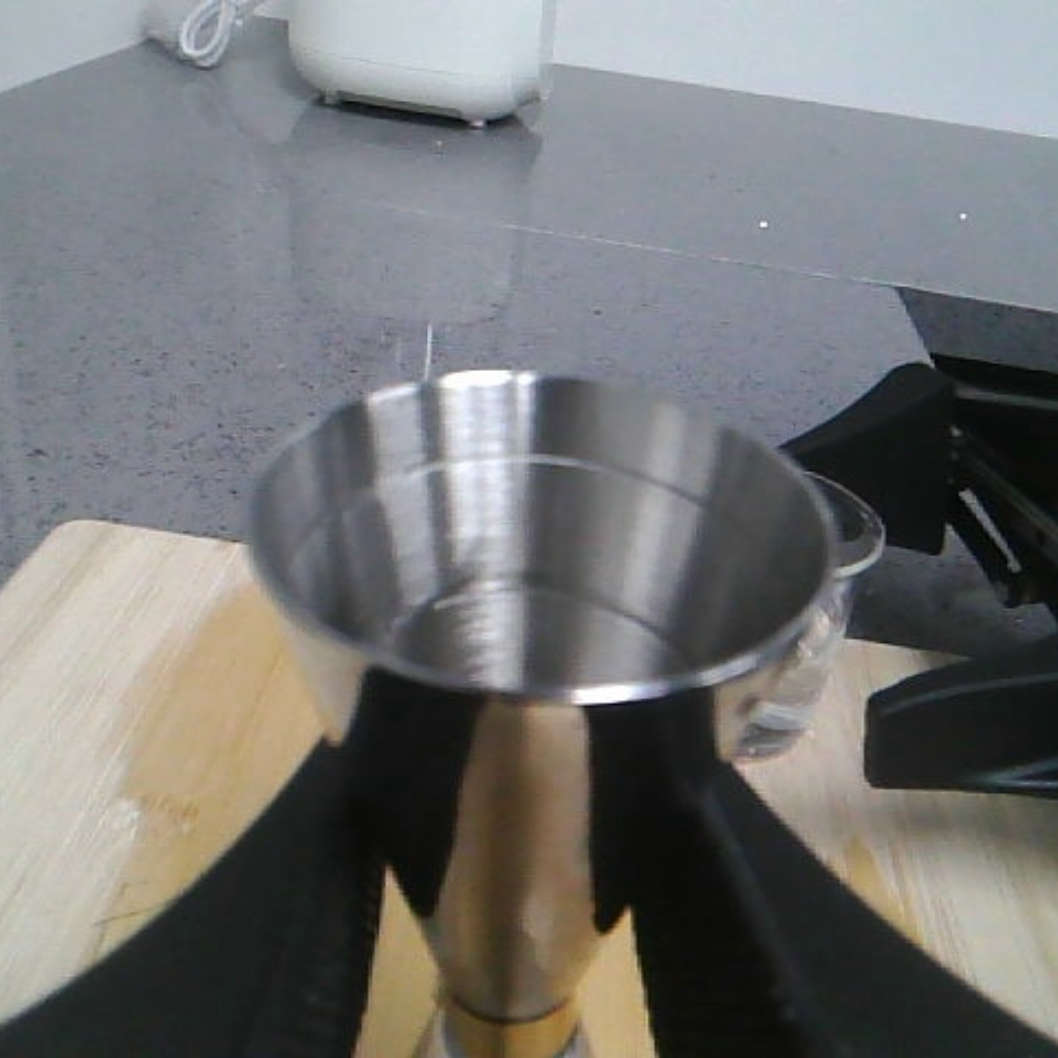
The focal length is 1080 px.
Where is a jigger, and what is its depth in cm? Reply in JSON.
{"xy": [541, 583], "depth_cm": 11.4}
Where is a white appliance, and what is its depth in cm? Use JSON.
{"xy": [470, 60], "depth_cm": 83.9}
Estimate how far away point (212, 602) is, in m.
0.297
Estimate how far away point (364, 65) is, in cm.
84.6
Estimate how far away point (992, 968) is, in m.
0.228
